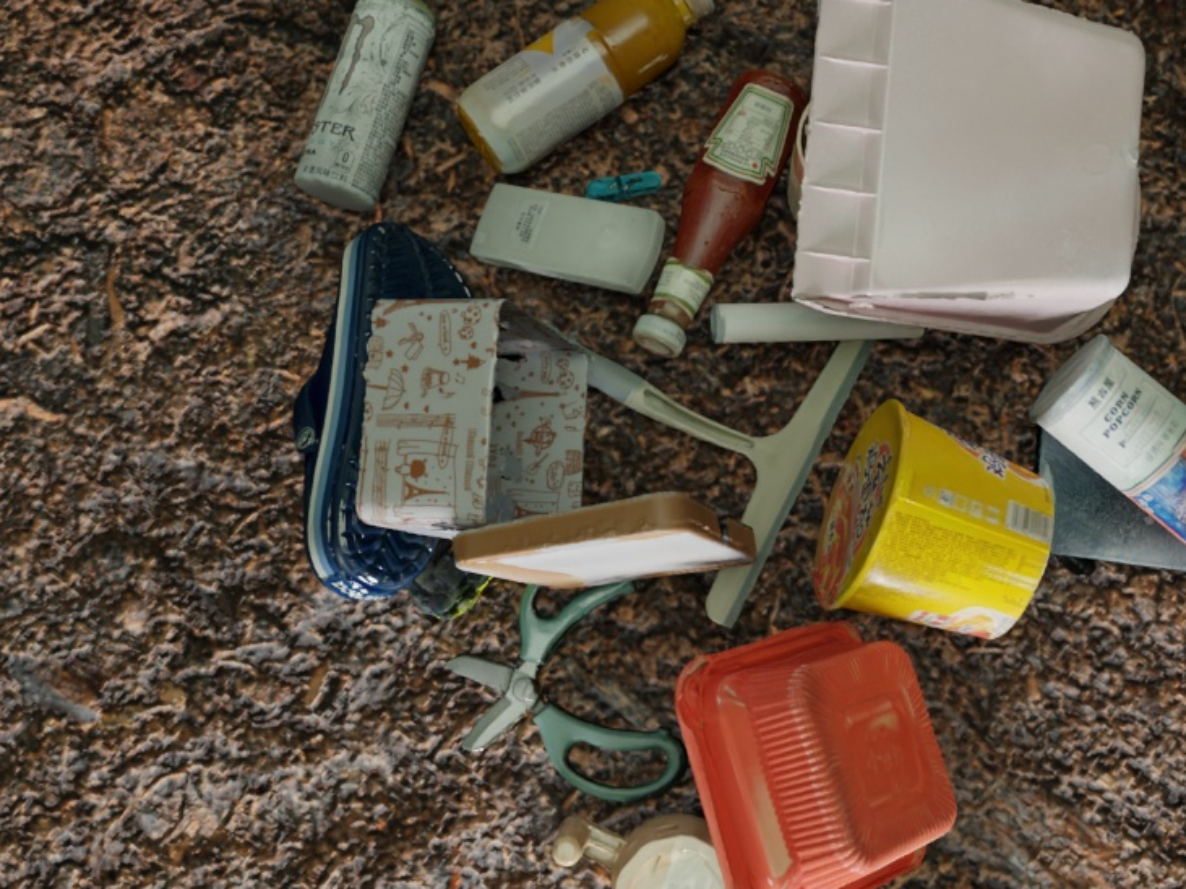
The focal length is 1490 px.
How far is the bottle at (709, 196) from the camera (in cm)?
99.4
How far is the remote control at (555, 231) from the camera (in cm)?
99.6
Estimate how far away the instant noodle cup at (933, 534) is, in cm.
93.0
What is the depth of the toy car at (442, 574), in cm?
97.6
